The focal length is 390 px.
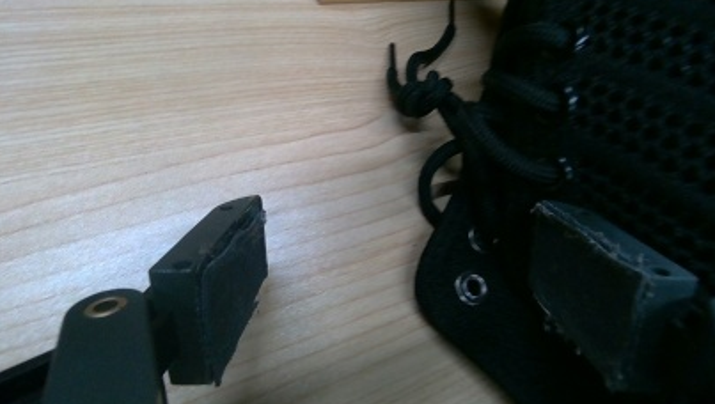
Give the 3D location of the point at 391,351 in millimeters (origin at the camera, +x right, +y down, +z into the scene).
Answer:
(10, 43, 111)

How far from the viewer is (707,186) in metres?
0.083

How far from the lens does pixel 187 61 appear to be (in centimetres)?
14.6

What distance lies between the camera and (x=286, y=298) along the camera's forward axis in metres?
0.112

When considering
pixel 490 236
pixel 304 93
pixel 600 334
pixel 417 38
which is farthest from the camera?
pixel 417 38

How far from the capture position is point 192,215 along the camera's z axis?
0.387ft

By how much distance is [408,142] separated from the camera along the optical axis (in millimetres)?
147

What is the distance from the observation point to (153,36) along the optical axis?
149 millimetres

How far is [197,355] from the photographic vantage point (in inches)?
2.58

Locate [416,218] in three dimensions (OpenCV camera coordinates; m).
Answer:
(0.020, 0.006, 0.133)

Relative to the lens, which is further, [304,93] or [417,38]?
[417,38]

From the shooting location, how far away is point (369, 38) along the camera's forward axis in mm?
171

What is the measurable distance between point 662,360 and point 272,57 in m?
0.151

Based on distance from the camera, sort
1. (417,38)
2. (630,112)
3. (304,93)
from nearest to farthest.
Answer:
(630,112), (304,93), (417,38)

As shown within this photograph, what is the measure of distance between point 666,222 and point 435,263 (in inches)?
2.34

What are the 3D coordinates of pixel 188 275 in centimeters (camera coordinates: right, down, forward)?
(-2.8, 1.2, 6.3)

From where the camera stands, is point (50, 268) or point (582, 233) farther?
point (50, 268)

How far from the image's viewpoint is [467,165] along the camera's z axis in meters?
0.117

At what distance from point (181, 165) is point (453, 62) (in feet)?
0.405

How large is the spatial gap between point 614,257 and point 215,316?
0.071 meters

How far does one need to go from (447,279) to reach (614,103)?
6.6 cm

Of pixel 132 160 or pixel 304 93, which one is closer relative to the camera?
pixel 132 160

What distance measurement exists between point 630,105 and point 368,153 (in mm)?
80
